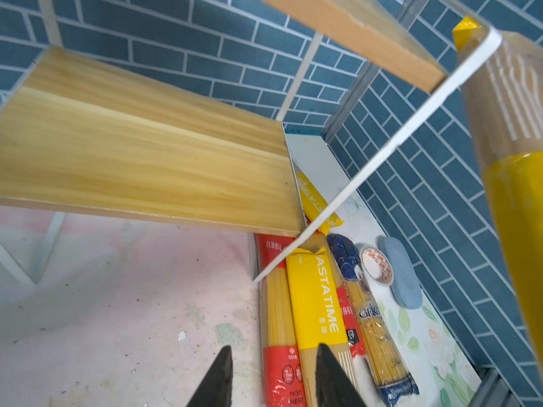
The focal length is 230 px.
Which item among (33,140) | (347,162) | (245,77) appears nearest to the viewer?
(33,140)

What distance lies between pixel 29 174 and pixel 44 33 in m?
0.305

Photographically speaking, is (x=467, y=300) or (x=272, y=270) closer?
(x=272, y=270)

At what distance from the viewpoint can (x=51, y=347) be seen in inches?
9.65

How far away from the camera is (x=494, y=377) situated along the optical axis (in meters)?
0.484

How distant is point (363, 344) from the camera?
376 mm

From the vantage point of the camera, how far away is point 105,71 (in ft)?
0.913

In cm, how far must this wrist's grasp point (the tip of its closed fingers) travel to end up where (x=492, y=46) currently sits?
18.5

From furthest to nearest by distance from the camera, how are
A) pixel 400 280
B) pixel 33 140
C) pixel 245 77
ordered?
pixel 245 77, pixel 400 280, pixel 33 140

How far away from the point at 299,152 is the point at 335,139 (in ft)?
0.657

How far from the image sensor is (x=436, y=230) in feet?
1.836

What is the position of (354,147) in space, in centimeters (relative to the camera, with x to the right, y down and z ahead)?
(26.1, -16.3, 72.1)

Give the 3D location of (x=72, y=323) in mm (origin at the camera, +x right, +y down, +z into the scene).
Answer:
(-233, 131, 263)

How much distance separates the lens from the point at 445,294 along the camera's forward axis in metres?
0.556

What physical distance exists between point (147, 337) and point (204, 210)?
18.5 centimetres

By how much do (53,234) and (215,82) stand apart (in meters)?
0.387

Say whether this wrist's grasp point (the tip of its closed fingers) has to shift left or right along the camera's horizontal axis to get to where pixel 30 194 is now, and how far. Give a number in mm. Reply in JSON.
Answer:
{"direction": "left", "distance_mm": 184}

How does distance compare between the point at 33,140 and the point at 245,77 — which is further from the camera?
the point at 245,77

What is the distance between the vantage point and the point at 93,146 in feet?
0.717

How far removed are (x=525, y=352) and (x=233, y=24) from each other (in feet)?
2.781

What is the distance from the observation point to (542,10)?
417mm

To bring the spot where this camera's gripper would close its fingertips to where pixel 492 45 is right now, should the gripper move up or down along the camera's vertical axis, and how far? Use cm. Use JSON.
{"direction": "up", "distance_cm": 13.6}

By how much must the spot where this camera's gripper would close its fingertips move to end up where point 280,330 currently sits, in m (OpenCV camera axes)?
(0.012, 0.115, 0.227)

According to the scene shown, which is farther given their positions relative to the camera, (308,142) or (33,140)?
(308,142)

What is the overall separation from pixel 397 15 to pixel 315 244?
556 millimetres

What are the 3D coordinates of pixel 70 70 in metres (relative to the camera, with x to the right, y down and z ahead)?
(-0.217, -0.134, 0.258)

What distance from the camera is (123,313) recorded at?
0.287 metres
